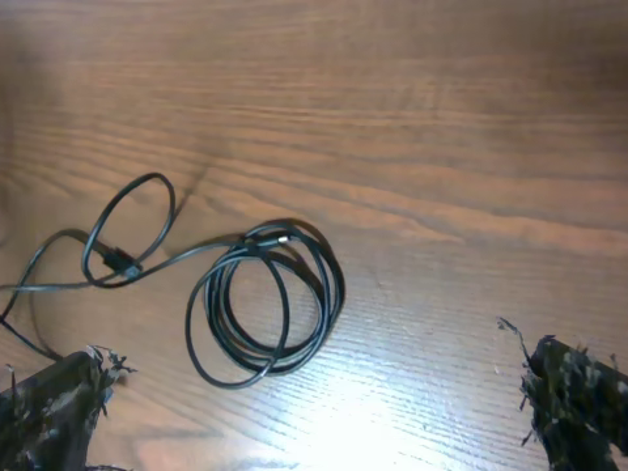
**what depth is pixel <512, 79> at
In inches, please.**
about 11.1 inches

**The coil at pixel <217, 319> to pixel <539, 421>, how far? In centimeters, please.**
about 28.9 centimeters

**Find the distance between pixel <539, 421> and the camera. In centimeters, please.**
about 9.2 centimeters

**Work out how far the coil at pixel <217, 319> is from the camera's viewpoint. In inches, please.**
about 13.7 inches

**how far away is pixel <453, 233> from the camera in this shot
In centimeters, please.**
about 29.1 centimeters

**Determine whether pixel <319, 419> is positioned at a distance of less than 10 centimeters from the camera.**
nope

